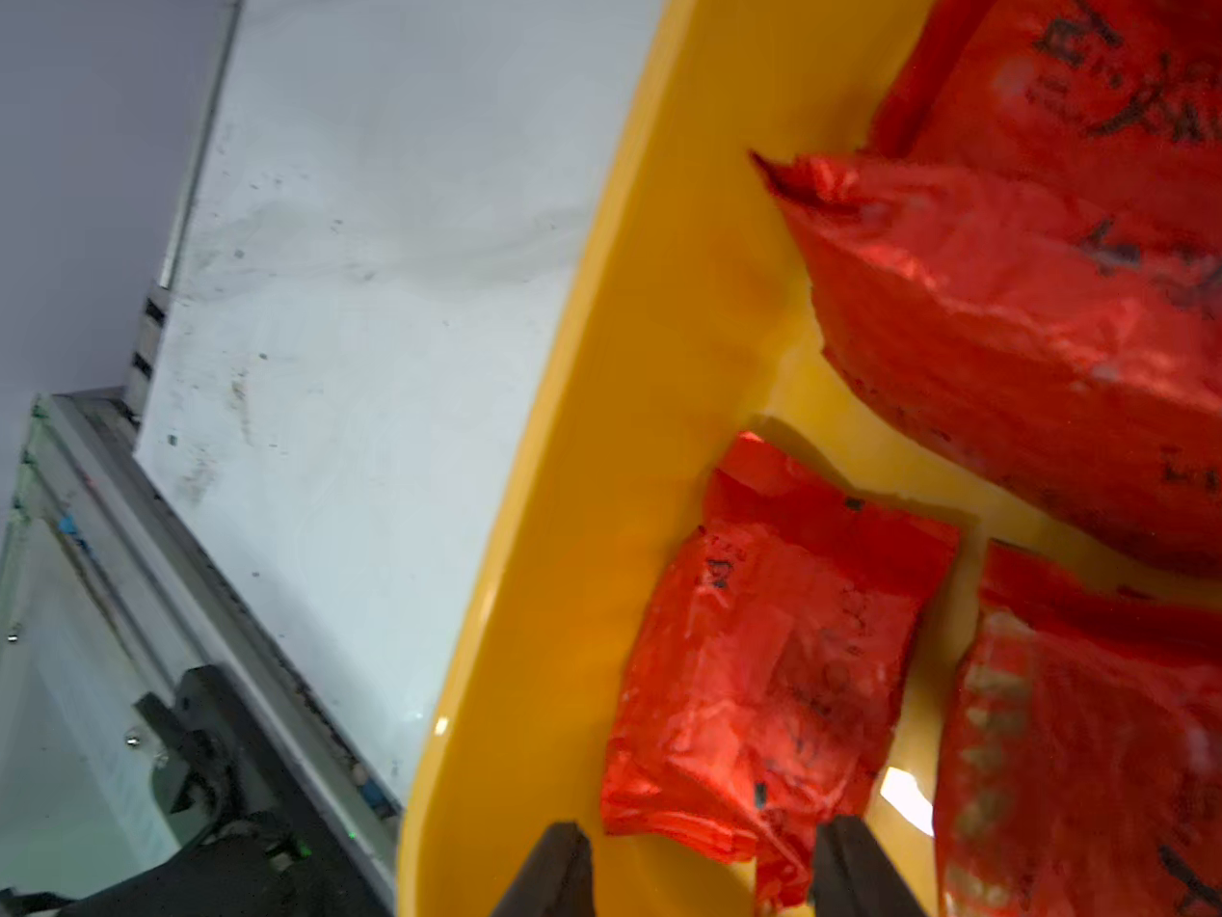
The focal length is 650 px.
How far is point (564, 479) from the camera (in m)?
0.120
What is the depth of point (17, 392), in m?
0.369
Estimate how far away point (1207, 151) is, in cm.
9.9
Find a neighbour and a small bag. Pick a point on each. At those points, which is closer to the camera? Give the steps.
Neighbour: at (1164, 820), depth ≈ 9.8 cm
Small bag: at (775, 682), depth ≈ 13.4 cm
Depths: 9.8 < 13.4
Answer: neighbour
